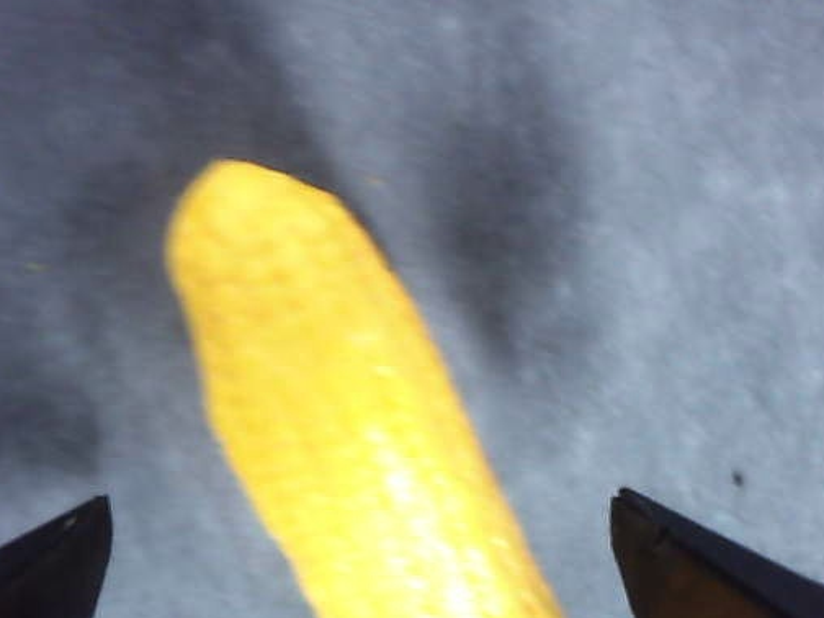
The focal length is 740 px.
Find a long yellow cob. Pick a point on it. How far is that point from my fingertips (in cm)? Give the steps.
Where the fingertips would meet: pixel (363, 517), depth: about 13.3 cm
Long yellow cob: pixel (368, 497), depth: about 12.5 cm
Forward = object depth - fingertip depth = 12.5 - 13.3 = -0.8 cm
Right of the fingertips: about 0.1 cm
Down from the fingertips: about -0.5 cm
Straight-line distance = sqrt(forward^2 + right^2 + down^2) = sqrt((-0.8)^2 + 0.1^2 + (-0.5)^2) = 0.9 cm
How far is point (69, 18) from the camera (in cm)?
13.8
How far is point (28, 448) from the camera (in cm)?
14.5
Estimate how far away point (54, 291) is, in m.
0.143
